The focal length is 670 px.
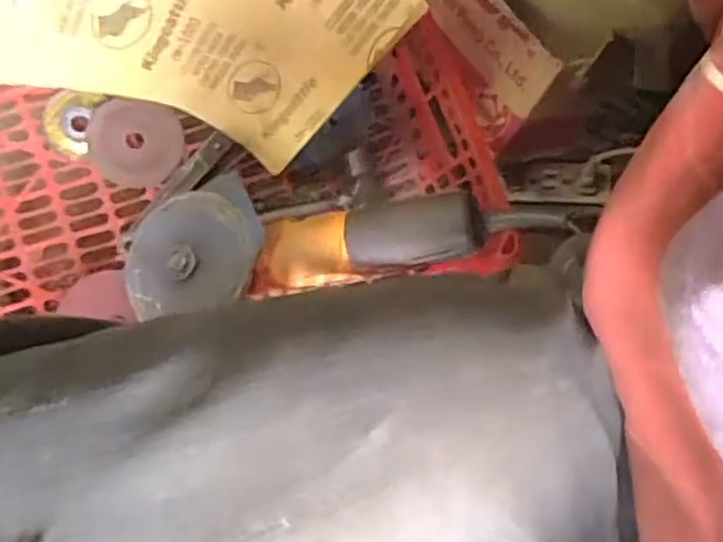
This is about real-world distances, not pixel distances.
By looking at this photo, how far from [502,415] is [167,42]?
44.7 centimetres

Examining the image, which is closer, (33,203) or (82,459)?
(82,459)

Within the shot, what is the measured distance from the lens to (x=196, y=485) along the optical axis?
149 mm

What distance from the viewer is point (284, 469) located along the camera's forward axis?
164 millimetres

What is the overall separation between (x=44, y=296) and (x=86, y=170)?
119 millimetres

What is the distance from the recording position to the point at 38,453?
136 millimetres

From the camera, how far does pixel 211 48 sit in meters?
0.55

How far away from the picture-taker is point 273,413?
170 mm

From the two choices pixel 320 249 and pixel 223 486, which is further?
pixel 320 249

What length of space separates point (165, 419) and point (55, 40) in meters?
0.46

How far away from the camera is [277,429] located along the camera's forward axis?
6.61 inches

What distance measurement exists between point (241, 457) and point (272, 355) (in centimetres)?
3.2

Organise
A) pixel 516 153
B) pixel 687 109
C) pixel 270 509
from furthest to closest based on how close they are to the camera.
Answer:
pixel 516 153 → pixel 687 109 → pixel 270 509

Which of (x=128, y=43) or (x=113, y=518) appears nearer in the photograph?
(x=113, y=518)

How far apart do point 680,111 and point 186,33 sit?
421mm

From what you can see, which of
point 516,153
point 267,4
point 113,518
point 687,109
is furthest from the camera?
point 516,153

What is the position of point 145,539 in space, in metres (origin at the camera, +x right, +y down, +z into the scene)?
(-0.044, 0.055, 0.138)

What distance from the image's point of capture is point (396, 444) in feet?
0.61

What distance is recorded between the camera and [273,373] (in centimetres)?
17.6

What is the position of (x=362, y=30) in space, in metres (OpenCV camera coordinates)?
(0.001, -0.181, 0.509)

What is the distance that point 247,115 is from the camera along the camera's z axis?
59.5 centimetres

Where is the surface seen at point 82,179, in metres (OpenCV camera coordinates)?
(-0.253, -0.083, 0.612)

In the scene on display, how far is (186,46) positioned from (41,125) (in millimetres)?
164
